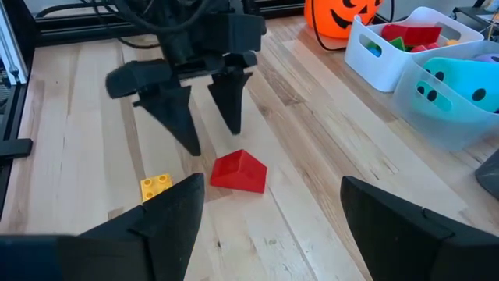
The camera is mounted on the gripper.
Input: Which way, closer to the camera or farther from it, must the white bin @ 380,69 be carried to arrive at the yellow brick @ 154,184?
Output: Closer.
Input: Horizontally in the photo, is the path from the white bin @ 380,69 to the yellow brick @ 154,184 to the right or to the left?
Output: Left.
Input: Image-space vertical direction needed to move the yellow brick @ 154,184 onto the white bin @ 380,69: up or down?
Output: Up.
